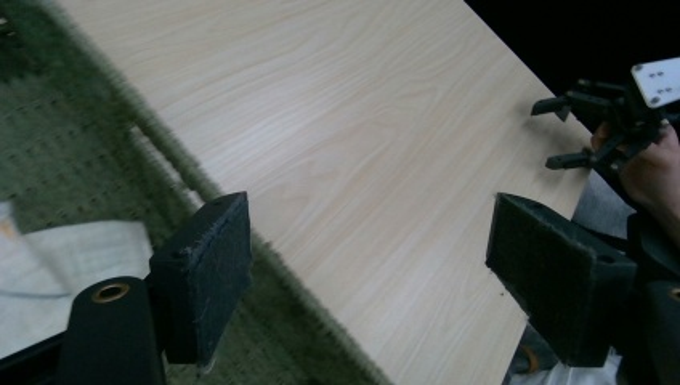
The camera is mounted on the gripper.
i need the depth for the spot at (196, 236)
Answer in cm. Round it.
7 cm.
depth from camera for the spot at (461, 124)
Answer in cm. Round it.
43 cm.
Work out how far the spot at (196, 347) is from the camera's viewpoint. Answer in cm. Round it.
7 cm.
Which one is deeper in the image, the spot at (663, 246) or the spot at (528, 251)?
The spot at (663, 246).
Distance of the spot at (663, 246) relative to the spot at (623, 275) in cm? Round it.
56 cm.
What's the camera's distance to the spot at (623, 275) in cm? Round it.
6 cm.
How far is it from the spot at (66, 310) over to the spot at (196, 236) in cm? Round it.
16 cm.
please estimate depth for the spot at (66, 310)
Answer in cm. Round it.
17 cm.
